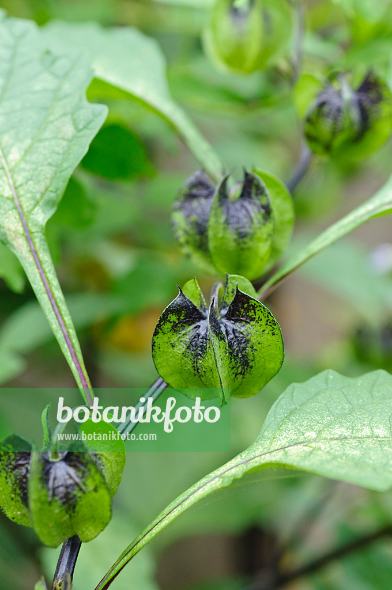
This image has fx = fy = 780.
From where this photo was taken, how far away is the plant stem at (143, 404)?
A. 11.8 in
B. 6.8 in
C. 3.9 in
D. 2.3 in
B.
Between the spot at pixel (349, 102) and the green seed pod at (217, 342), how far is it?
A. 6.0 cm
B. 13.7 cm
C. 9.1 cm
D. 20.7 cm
C.
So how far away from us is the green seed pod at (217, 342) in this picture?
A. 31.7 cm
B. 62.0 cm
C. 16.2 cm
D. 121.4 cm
C.
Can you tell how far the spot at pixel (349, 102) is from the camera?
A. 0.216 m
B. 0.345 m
A.
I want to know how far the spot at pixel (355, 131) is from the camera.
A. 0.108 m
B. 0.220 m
B.
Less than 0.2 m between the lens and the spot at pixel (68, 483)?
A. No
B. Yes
B.
